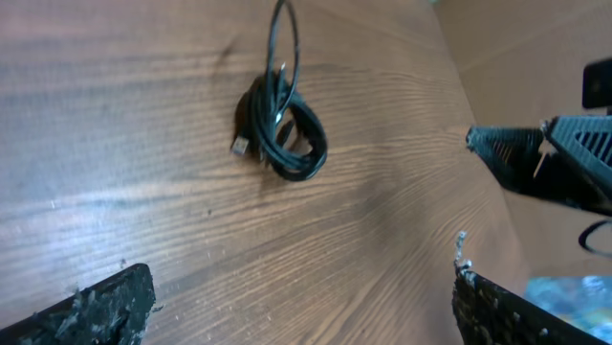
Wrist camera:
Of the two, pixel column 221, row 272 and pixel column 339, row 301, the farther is pixel column 339, row 301.
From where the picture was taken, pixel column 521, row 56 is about 30.7 inches away.
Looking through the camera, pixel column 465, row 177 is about 26.8 inches away.
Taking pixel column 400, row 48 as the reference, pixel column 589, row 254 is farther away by 4.9 inches.
